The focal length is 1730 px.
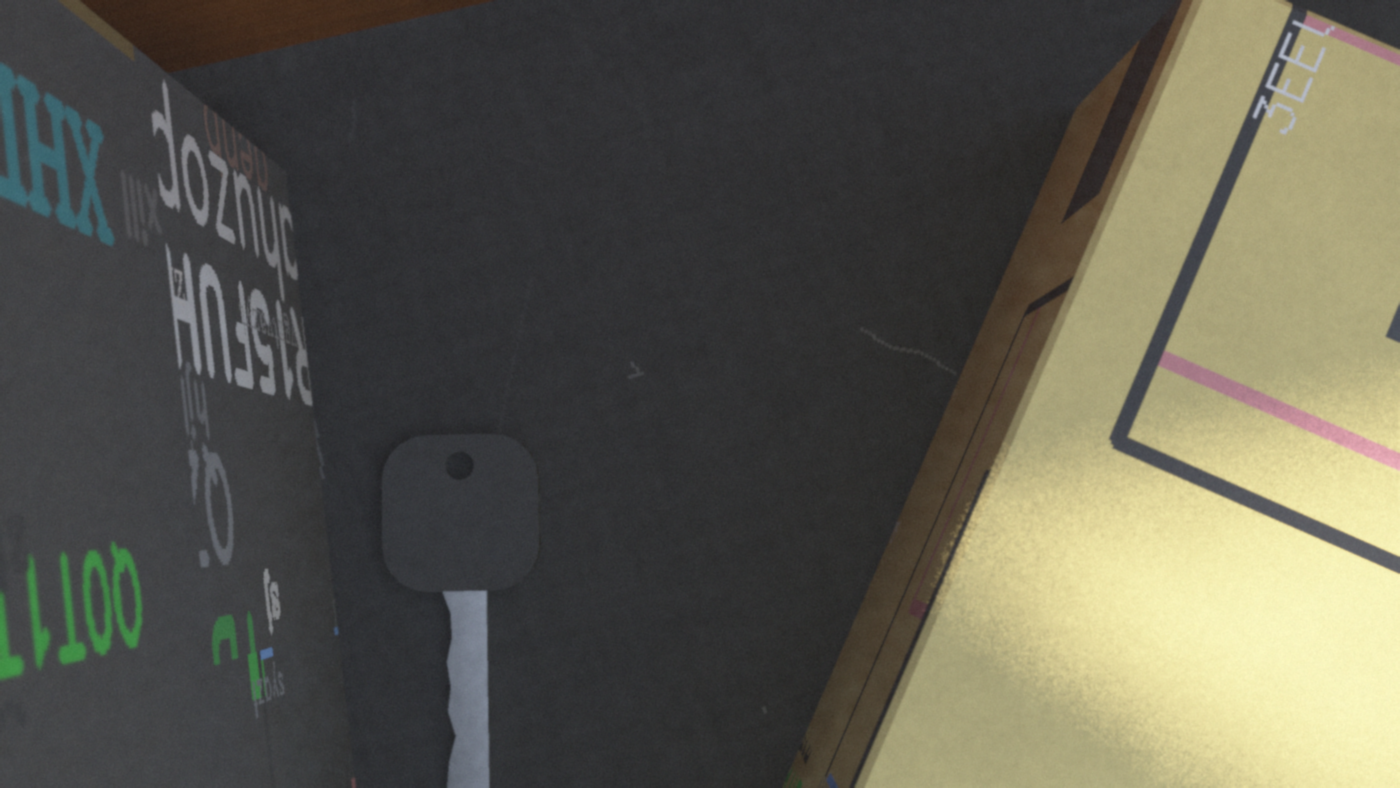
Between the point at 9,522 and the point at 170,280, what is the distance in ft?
0.18

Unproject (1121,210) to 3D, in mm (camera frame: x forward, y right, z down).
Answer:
(182, 44, -19)

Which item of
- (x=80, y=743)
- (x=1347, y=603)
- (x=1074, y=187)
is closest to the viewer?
(x=80, y=743)

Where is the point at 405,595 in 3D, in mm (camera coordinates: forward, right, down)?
(245, -42, 29)

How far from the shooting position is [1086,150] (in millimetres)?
217

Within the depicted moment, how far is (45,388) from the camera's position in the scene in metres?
0.14

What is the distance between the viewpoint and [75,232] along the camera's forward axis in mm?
156

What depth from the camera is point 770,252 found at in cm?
24.8

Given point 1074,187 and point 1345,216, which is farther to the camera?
point 1074,187

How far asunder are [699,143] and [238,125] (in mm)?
67

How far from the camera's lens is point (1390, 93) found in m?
0.18

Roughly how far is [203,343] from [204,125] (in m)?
0.03

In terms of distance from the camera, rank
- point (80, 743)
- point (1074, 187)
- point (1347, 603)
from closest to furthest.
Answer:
point (80, 743) → point (1347, 603) → point (1074, 187)

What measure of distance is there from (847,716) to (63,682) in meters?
0.10

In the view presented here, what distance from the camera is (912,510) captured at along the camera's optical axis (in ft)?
0.77

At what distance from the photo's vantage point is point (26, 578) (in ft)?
0.44

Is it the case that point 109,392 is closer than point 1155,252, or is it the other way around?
point 109,392

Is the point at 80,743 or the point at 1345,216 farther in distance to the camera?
the point at 1345,216

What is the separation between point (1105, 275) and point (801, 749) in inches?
3.52

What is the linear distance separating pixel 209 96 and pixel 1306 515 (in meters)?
0.16

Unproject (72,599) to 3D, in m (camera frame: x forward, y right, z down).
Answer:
(0.144, -0.052, 0.017)

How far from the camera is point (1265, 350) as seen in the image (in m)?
0.18

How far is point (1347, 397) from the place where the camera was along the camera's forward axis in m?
0.18
